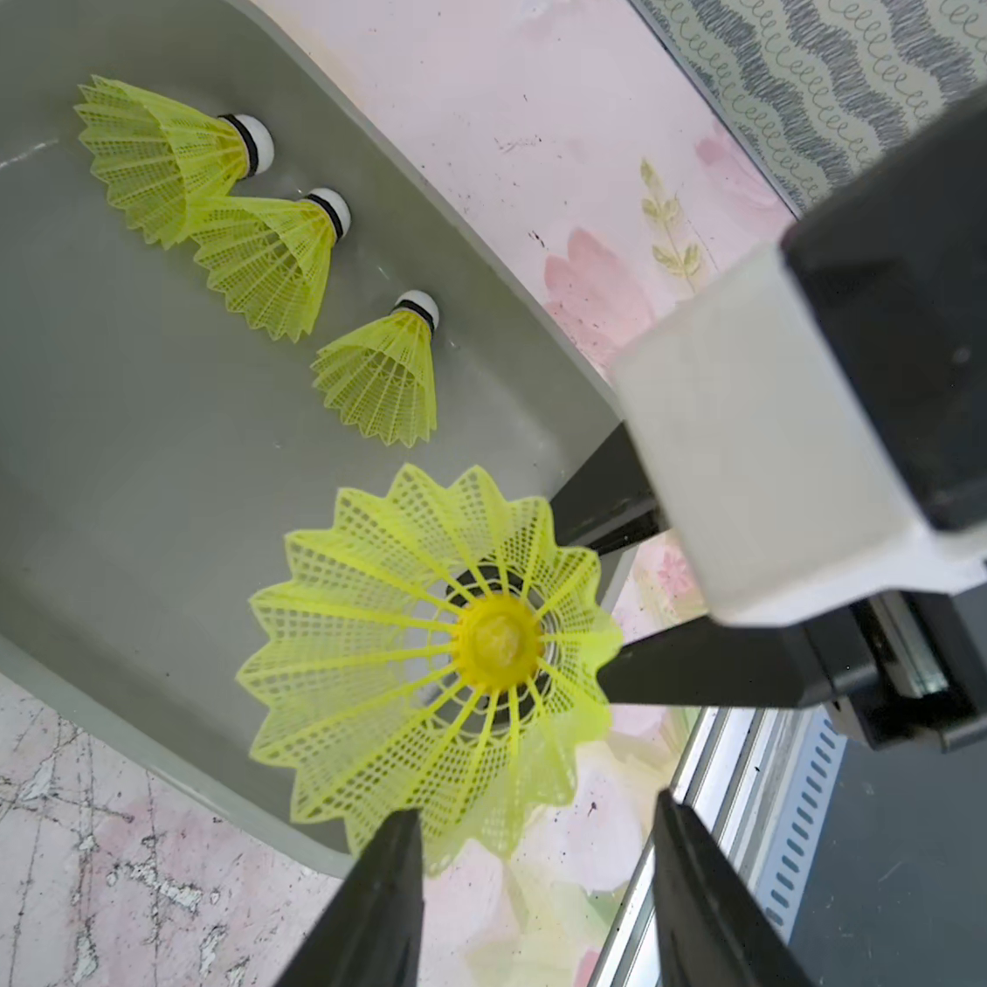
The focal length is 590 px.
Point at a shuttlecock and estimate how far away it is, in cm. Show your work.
Location: (171, 158)
Endpoints: (145, 236), (181, 103)
Apparent span = sqrt((181 - 145)^2 + (236 - 103)^2) = 138 px
True span ≈ 6.1 cm
Depth = focal length * true span / apparent span = 590 * 6.1 / 138 = 26.1 cm
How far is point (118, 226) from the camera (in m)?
0.282
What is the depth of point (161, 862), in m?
0.251
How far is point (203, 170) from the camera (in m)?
0.266
